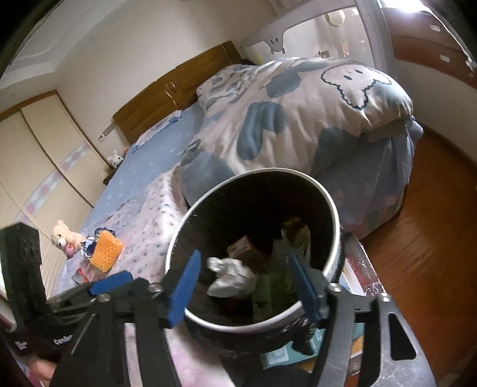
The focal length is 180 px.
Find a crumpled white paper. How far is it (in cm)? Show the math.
Position in the image: (230, 275)
Endpoints: (216, 277), (256, 278)
Apparent size = sqrt((256 - 216)^2 + (278 - 277)^2) = 40 px
True size: about 5.5 cm
Depth = focal length * true size / apparent size = 180 * 5.5 / 40 = 24.8 cm
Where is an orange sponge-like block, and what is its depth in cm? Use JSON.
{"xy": [105, 250], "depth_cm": 27.9}
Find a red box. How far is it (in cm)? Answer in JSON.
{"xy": [239, 247], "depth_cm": 29.7}
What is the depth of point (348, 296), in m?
0.064
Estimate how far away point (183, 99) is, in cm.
190.0
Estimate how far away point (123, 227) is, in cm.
39.1
